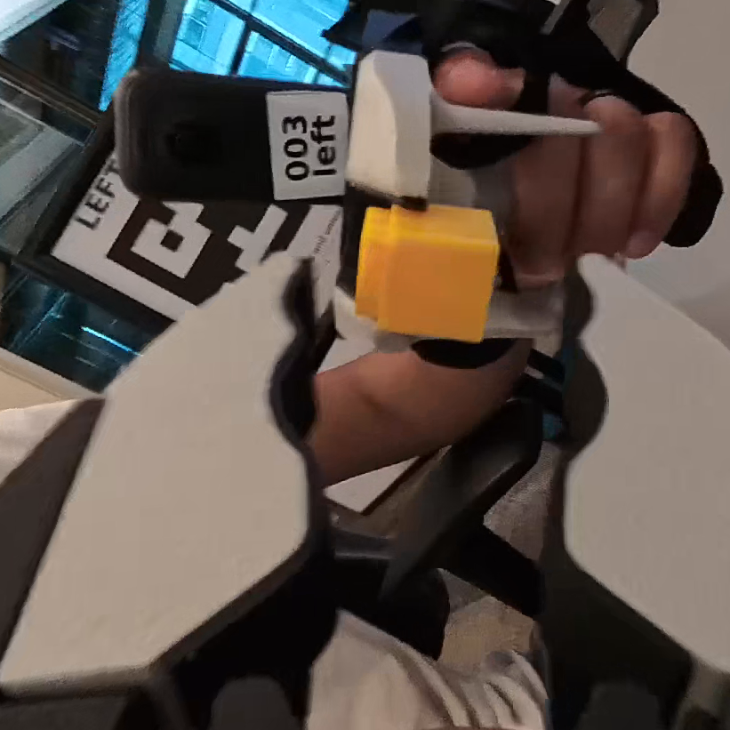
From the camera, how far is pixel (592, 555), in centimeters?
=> Approximately 7.1 centimeters.
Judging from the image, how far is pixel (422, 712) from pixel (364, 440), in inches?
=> Approximately 7.0 inches.
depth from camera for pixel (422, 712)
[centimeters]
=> Approximately 46.5 centimeters.
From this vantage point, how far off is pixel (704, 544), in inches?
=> Approximately 2.8 inches.
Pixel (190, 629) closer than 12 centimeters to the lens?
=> Yes.
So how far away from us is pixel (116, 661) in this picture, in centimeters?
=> Approximately 6.7 centimeters.
